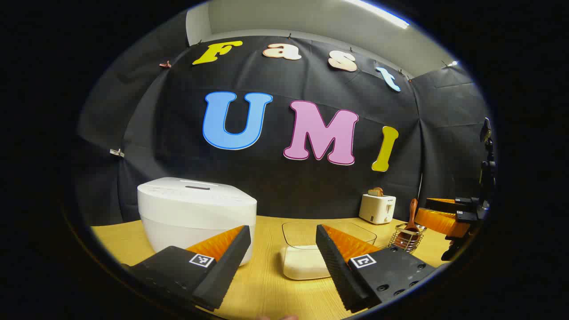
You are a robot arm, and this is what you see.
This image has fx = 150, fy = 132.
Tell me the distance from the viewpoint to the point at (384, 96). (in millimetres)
625 mm

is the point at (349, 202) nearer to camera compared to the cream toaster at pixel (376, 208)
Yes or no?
no

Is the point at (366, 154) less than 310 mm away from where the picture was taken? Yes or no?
no

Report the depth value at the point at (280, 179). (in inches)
25.3 in

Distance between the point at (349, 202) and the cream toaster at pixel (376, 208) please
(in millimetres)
166 mm

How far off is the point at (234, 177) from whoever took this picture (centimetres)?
61.9 cm

